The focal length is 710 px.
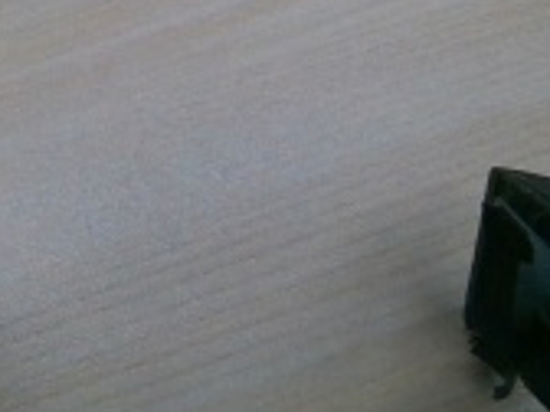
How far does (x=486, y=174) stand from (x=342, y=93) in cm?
2.7

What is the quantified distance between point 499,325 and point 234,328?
35 mm

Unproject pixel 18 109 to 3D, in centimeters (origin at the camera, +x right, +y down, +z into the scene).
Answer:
(-4.3, -1.6, 11.4)

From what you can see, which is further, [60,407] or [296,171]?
[296,171]

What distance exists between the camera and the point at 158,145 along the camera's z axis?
0.381 ft

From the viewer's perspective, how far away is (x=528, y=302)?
9.0 cm

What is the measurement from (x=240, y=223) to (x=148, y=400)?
3.1 centimetres

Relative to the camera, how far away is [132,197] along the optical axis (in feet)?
0.367

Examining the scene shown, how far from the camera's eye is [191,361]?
105mm

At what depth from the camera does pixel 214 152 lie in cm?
11.8

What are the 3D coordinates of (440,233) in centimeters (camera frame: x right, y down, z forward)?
(2.5, 0.4, 12.1)

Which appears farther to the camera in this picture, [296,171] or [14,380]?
[296,171]

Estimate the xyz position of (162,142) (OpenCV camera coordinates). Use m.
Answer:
(-0.019, -0.011, 0.117)

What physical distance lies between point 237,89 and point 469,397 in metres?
0.059

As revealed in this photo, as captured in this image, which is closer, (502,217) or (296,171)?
(502,217)

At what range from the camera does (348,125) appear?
12.5 centimetres

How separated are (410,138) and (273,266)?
0.109ft

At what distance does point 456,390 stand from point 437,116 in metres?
0.045

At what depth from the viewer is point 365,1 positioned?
135 millimetres

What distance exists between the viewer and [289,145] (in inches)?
4.76

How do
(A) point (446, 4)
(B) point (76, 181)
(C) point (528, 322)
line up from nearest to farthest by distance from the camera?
(C) point (528, 322) → (B) point (76, 181) → (A) point (446, 4)

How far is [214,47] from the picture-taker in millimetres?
126

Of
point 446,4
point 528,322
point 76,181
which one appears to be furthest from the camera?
point 446,4
